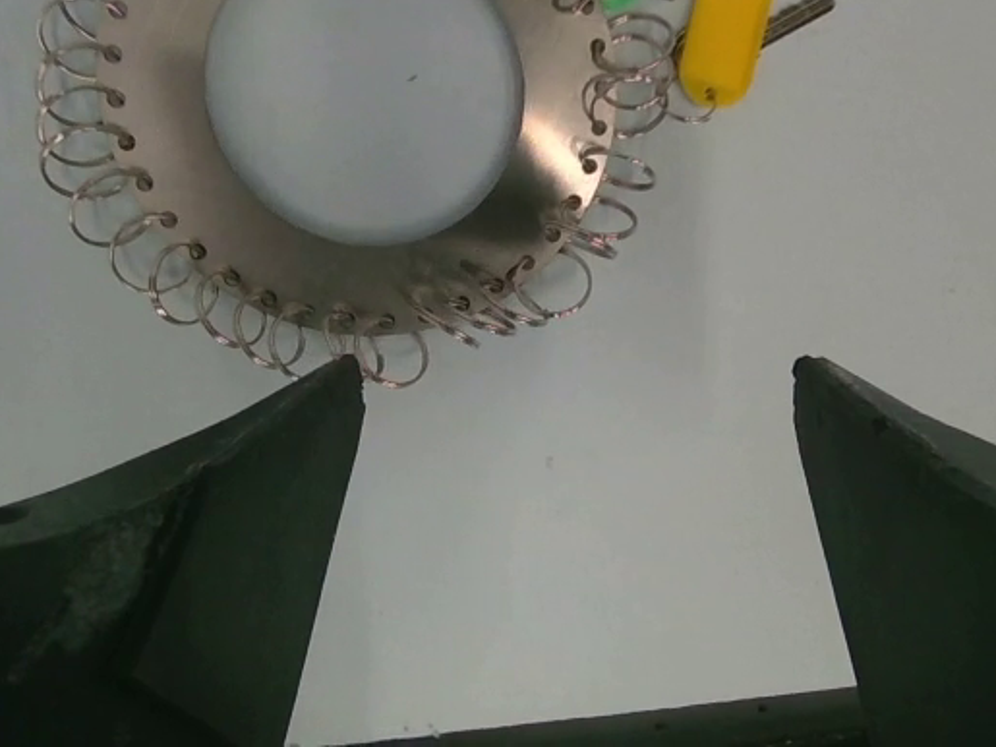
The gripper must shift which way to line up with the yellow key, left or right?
right
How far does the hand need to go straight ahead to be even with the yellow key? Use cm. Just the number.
11.7
